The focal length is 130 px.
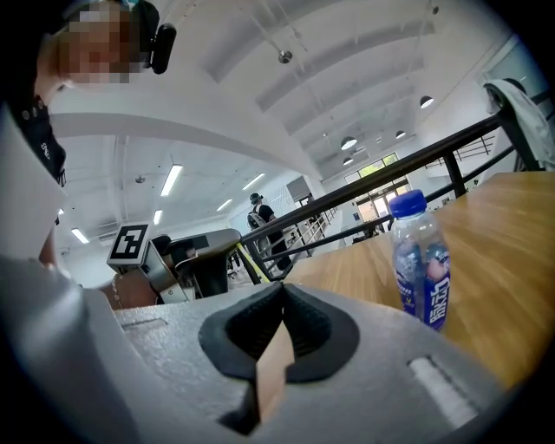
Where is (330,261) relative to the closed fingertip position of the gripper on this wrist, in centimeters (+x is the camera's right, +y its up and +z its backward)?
(22.9, -13.0, -42.2)

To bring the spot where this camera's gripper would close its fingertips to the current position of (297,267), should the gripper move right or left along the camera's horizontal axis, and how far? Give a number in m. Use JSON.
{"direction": "right", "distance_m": 0.098}

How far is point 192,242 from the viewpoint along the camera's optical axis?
17.3 centimetres

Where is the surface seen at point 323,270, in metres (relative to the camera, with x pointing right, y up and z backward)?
(0.172, -0.204, -0.480)

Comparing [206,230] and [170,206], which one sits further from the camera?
[206,230]

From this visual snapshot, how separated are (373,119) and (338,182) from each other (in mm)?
3747

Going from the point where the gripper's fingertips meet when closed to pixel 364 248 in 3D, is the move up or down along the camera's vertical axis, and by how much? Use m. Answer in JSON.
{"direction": "down", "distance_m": 0.068}

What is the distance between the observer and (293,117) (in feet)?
11.854

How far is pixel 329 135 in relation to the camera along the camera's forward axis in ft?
16.465

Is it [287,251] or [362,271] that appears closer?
[362,271]

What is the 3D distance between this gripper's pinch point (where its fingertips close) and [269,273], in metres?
1.093

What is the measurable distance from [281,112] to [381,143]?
5359mm

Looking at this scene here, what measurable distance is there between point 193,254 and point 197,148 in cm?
420.5

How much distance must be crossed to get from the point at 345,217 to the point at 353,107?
19.427 ft

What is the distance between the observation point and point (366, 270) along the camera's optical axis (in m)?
0.342

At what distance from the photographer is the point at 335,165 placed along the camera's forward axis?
666.0 cm

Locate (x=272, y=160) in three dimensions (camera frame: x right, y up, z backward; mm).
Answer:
(-136, 1232, -2637)

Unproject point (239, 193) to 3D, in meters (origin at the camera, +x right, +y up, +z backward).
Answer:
(-1.984, 1.270, -6.389)

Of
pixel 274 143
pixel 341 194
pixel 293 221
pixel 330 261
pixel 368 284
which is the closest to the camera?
pixel 368 284

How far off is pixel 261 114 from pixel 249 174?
3.363 meters

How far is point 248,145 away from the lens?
70.40 inches

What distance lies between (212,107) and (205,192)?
4.863 m

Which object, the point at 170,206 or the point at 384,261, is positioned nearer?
the point at 384,261

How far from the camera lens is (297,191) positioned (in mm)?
6245

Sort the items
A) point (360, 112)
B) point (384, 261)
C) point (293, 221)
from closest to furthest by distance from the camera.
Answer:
point (384, 261) → point (293, 221) → point (360, 112)

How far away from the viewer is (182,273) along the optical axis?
16.0cm

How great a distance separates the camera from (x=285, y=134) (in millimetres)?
3971
